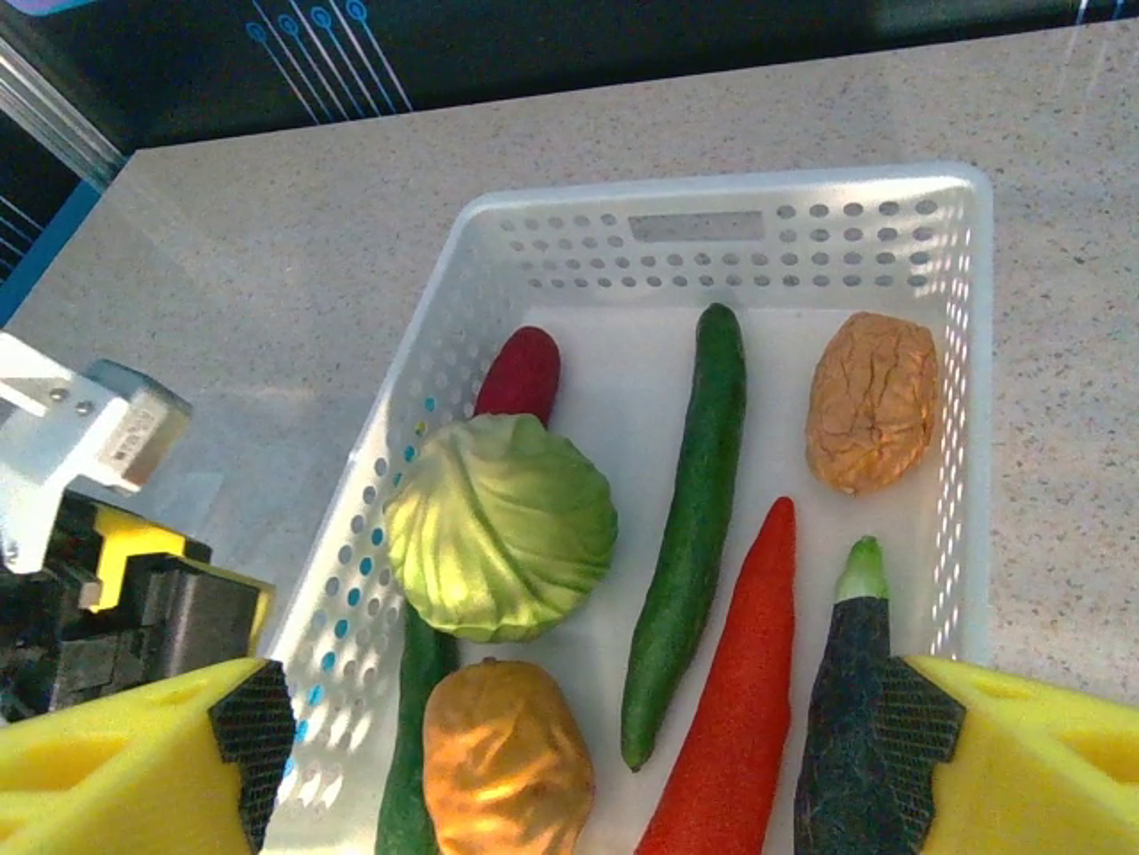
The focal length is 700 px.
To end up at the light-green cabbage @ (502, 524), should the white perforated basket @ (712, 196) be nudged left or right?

Left.

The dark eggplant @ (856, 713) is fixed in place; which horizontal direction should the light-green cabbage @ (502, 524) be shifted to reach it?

Right.

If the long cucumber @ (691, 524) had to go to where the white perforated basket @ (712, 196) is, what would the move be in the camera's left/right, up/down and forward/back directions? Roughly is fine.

Right 0.01 metres, up 0.15 metres, forward 0.03 metres.

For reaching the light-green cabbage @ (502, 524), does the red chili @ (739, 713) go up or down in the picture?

Up.

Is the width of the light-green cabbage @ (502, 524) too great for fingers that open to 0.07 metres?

Yes.

